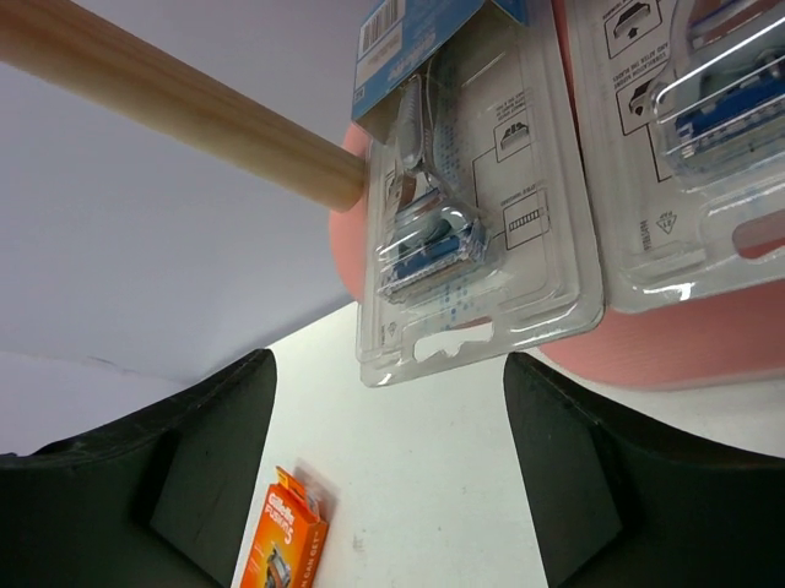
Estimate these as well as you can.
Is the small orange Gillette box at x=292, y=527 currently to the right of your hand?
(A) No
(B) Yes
(A)
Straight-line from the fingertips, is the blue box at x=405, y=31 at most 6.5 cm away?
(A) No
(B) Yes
(A)
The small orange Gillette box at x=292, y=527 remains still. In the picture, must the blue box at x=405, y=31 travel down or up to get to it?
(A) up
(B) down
(B)
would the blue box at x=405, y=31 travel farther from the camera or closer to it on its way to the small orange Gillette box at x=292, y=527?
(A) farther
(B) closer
(A)
